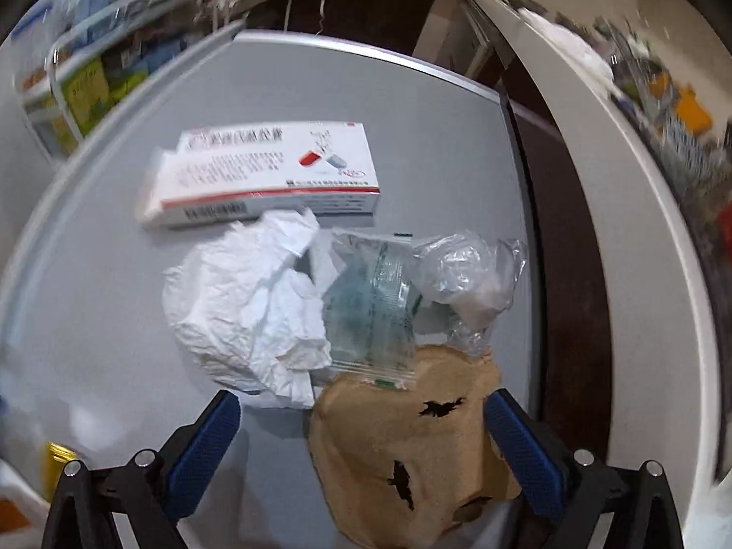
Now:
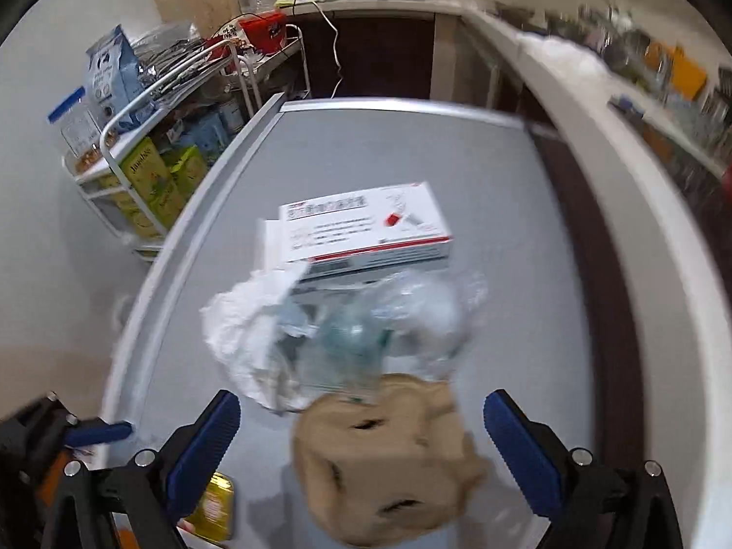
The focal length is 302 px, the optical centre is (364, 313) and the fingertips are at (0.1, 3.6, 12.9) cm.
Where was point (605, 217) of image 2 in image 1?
[588, 213]
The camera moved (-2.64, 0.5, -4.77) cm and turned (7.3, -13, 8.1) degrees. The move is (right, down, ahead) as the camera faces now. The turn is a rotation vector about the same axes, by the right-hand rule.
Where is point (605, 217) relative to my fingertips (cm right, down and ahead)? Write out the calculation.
In image 1: (588, 213)
Lens distortion: too large to triangulate
Depth ~ 15.2 cm
Right of the camera ~ 16.9 cm
Down from the camera ~ -6.7 cm
Offset = (right, down, depth) - fingertips = (16.9, -6.7, 15.2) - (0.1, 3.6, 12.9) = (16.8, -10.3, 2.3) cm
Is that point where the fingertips would close? no
